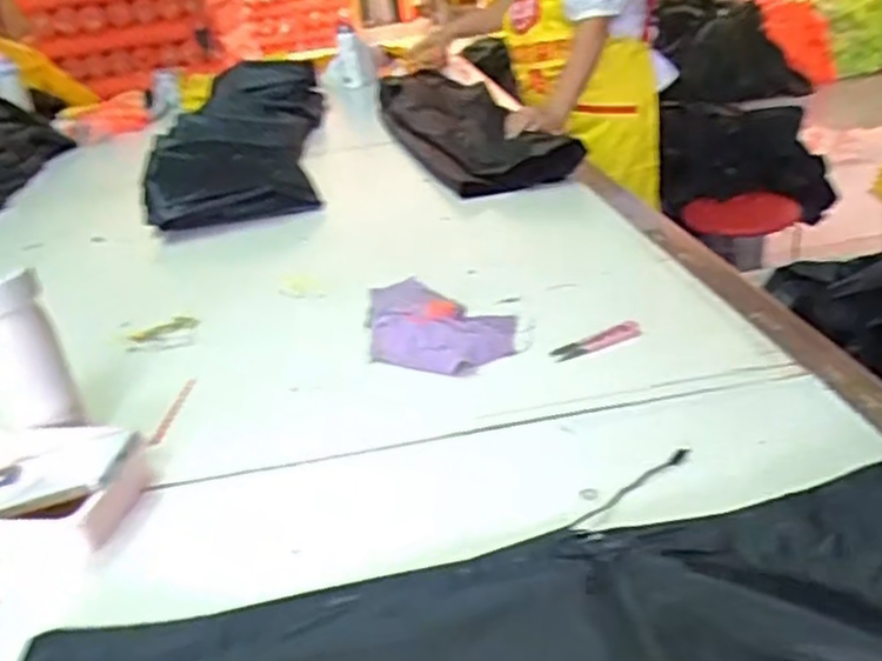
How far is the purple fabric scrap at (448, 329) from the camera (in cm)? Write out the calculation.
Opposite edges: (367, 314), (516, 345)
Actual size parallel to the image plane ≈ 16.8 cm
Size in the image = √((516 - 367)² + (345 - 314)²) = 152 px
Focal length ≈ 810 px
Distance from the camera = focal length · actual size / size in the image = 810 · 16.8 / 152 = 89.5 cm
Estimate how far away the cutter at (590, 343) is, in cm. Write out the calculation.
Opposite edges: (551, 357), (639, 326)
Actual size parallel to the image plane ≈ 9.4 cm
Size in the image = √((639 - 551)² + (357 - 326)²) = 93 px
Distance from the camera = focal length · actual size / size in the image = 810 · 9.4 / 93 = 81.9 cm
